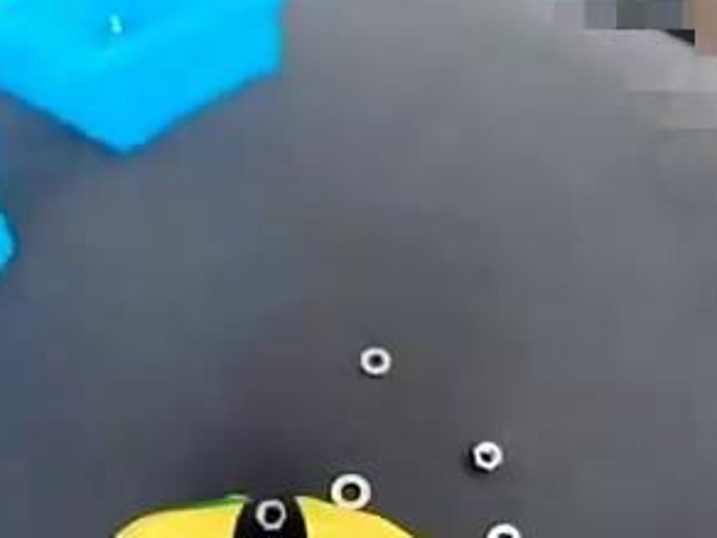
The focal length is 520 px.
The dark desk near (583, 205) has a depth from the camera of 230 mm.
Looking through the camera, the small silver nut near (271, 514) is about 122 mm away.
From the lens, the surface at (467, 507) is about 133 mm away.
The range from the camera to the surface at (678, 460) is 146 mm.
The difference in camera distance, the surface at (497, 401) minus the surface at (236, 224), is -42 mm.
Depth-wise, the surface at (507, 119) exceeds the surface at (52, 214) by 81 mm.
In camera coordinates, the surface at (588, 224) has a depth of 220 mm.
